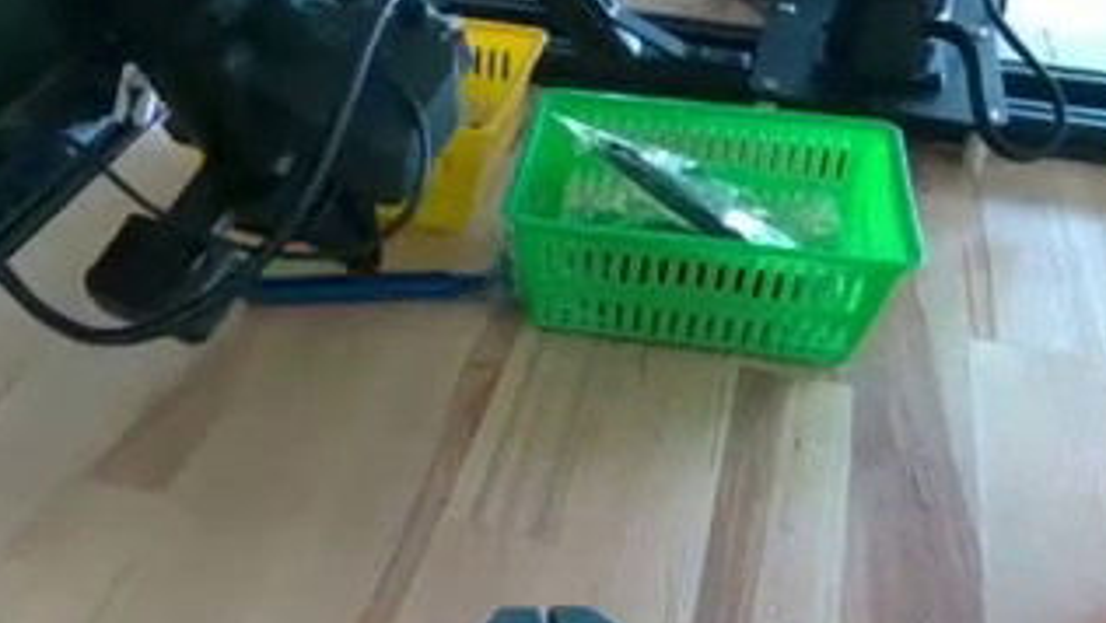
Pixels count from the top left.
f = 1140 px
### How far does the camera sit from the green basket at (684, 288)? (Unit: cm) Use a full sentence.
The green basket at (684, 288) sits 43.4 cm from the camera.

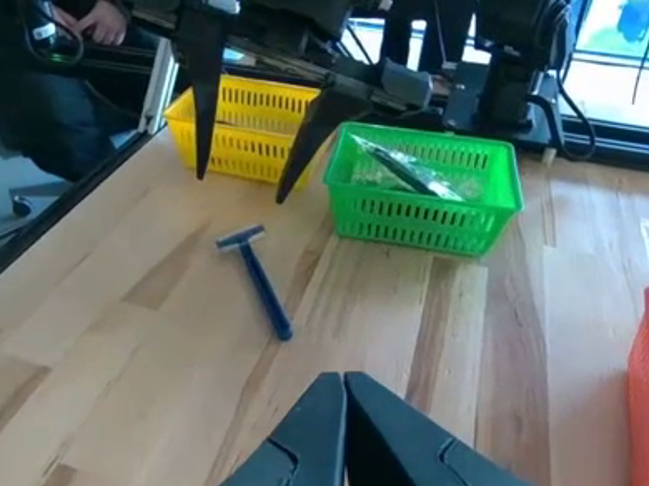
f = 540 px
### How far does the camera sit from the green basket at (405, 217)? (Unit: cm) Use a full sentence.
The green basket at (405, 217) sits 43.2 cm from the camera.

